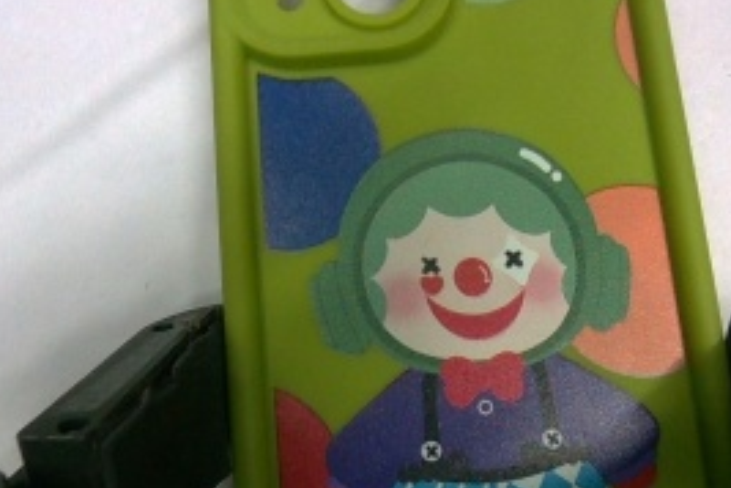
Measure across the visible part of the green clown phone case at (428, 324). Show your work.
Real size: about 7.1 cm
Edge pixels: (229, 334), (716, 311)
Size in the image = sqrt((716 - 229)^2 + (334 - 311)^2) = 488 px
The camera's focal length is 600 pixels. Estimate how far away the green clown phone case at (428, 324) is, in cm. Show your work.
Distance = focal length * real size / size in the image = 600 * 7.1 / 488 = 8.7 cm
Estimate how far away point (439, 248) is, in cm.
9.3
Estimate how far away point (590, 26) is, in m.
0.099
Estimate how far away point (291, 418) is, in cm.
8.3
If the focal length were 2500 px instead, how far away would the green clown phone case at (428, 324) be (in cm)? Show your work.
Distance = focal length * real size / size in the image = 2500 * 7.1 / 488 = 36.4 cm
